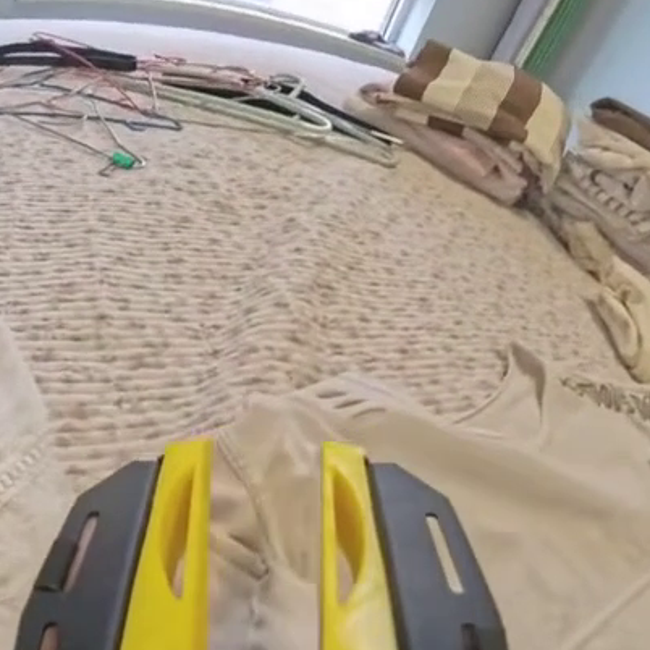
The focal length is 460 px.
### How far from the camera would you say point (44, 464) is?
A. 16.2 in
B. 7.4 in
B

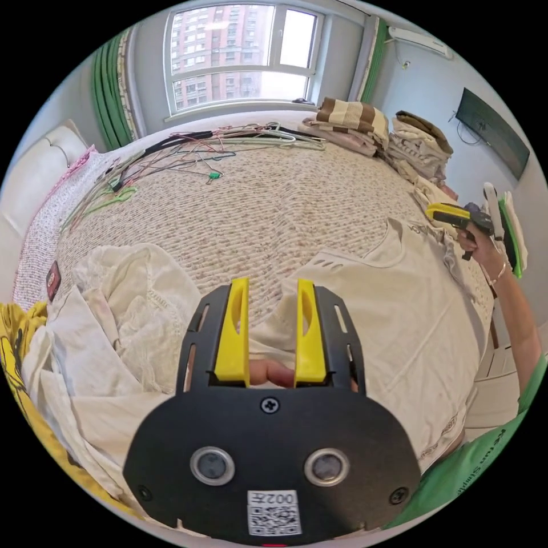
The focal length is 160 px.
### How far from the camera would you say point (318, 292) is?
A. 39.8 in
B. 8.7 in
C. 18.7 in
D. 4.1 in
D

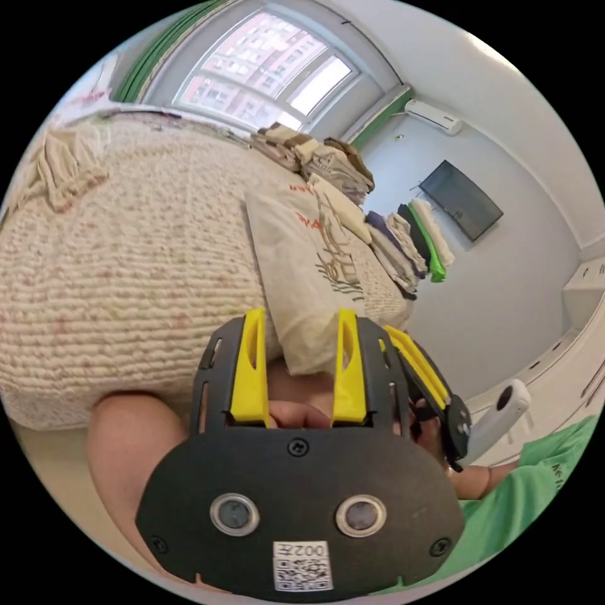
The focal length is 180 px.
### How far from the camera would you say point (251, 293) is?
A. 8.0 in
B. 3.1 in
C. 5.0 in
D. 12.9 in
A

